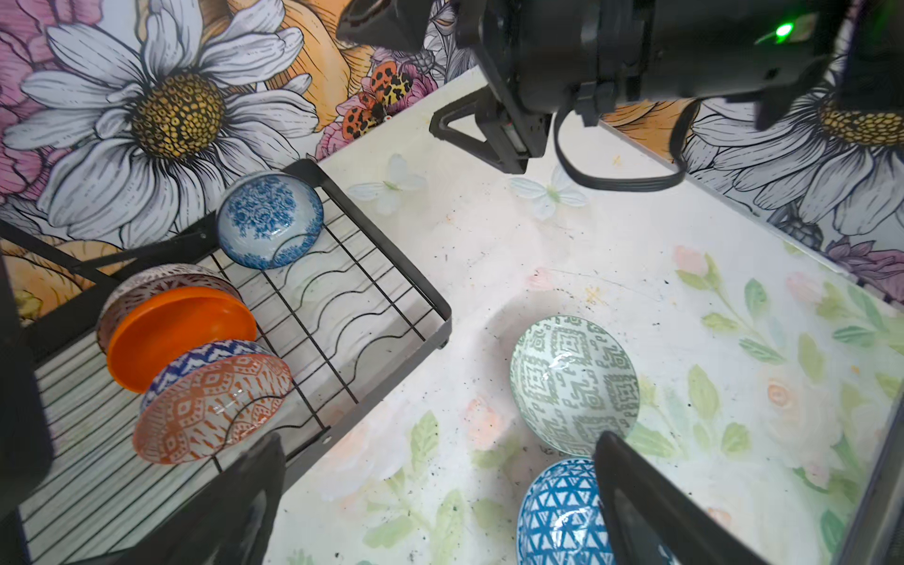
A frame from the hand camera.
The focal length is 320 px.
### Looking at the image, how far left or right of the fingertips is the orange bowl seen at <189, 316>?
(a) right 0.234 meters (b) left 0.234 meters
(b)

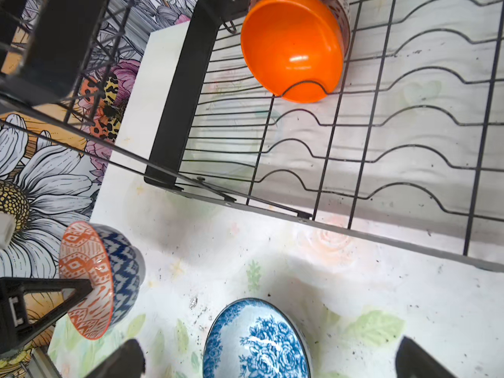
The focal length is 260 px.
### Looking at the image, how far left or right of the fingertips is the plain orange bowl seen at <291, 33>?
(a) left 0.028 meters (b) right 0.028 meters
(b)

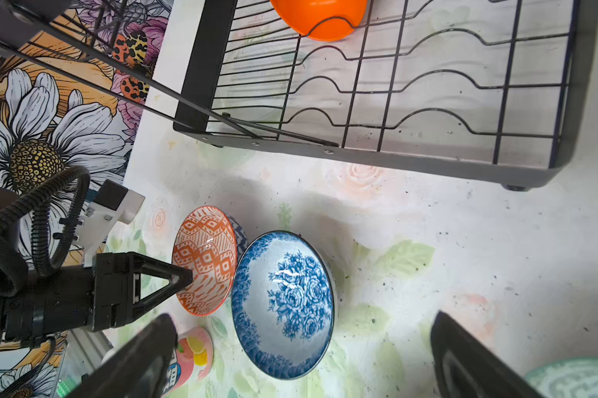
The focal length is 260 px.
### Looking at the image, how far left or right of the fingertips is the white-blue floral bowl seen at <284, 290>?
Left 0.016 meters.

